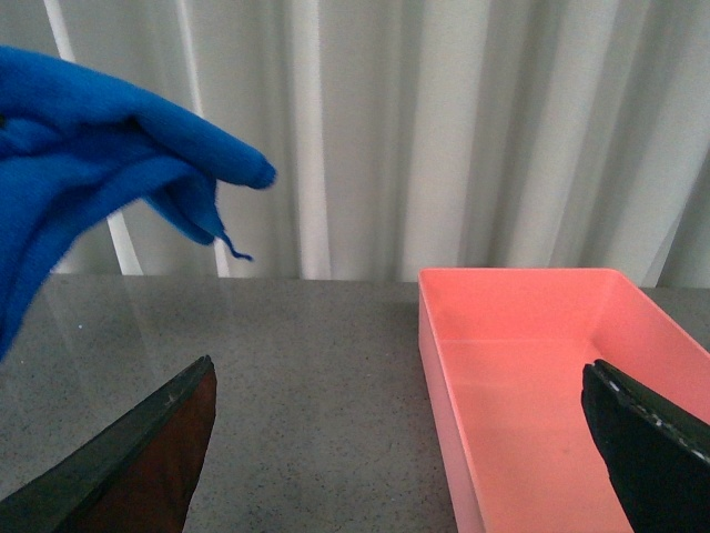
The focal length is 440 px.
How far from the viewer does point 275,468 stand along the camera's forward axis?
1.356 feet

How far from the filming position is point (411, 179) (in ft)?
2.105

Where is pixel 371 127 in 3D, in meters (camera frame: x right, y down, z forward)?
(0.022, -0.200, 0.609)

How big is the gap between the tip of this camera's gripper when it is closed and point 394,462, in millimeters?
354

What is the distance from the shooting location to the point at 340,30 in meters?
0.534

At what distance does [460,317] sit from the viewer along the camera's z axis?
0.563 metres

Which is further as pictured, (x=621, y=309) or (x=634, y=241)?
(x=634, y=241)

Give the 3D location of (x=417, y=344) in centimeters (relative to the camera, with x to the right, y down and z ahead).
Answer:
(8.1, 9.4, 57.1)

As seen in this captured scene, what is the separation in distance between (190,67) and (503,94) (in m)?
0.412

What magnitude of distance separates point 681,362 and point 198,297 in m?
0.613

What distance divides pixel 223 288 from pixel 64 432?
29.8 cm

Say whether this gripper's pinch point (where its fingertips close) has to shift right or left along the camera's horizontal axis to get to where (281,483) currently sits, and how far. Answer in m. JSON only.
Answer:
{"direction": "left", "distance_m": 0.075}

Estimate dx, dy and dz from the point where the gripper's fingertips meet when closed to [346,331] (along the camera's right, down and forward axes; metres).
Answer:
(-0.019, 0.057, 0.496)

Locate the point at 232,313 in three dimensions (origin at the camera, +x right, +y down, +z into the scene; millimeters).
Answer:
(-176, 60, 635)

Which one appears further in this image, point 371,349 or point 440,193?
point 440,193

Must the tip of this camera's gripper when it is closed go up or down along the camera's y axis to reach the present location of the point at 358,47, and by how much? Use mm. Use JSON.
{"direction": "up", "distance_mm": 304}

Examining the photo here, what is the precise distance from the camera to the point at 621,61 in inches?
22.01

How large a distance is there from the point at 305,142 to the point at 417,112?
157mm

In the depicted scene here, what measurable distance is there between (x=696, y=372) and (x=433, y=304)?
0.269m

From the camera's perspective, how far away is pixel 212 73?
56.2 cm

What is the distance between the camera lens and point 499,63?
0.570m

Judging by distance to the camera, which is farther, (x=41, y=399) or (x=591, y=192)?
(x=591, y=192)

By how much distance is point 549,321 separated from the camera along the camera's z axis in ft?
1.860

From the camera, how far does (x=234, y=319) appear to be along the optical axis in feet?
2.048

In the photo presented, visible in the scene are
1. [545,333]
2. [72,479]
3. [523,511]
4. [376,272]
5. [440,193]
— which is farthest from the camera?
[376,272]

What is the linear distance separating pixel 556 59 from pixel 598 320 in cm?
33.5

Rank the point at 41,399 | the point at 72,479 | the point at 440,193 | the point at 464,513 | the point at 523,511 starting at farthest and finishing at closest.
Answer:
the point at 440,193 > the point at 41,399 > the point at 523,511 > the point at 464,513 > the point at 72,479
